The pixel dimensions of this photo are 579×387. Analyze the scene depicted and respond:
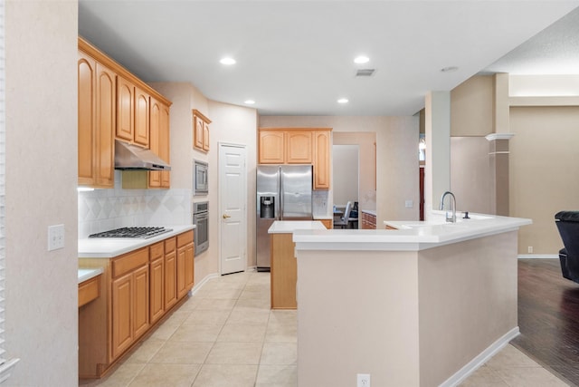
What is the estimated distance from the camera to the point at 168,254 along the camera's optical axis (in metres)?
3.49

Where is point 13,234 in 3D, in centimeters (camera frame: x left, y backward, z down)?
(113, -140, 17)

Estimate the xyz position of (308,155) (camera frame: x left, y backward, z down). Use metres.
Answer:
(-0.32, -6.01, -0.66)

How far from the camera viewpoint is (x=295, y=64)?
379cm

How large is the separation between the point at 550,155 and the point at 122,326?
7.08m

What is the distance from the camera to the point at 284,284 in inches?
149

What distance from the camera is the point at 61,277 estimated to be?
1706mm

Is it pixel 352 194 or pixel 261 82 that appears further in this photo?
pixel 352 194

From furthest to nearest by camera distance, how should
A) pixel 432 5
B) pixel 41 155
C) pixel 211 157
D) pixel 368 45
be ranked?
pixel 211 157 > pixel 368 45 > pixel 432 5 > pixel 41 155

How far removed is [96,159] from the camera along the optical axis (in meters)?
2.66

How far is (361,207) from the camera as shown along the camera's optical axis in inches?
342

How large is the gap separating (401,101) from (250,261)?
358 centimetres

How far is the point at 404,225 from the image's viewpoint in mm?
3979

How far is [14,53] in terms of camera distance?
1414 millimetres

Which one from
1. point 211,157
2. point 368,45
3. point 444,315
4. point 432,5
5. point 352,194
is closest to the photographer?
point 444,315

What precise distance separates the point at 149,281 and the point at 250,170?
3077 millimetres

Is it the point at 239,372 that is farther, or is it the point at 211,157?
the point at 211,157

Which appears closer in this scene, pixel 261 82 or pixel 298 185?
pixel 261 82

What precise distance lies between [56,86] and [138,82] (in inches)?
73.3

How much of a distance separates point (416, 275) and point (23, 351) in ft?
6.23

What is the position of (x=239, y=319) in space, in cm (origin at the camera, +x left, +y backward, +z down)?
(52, -353, 129)

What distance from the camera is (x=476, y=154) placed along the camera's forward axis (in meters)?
5.91

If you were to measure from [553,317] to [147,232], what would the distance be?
4.11 m
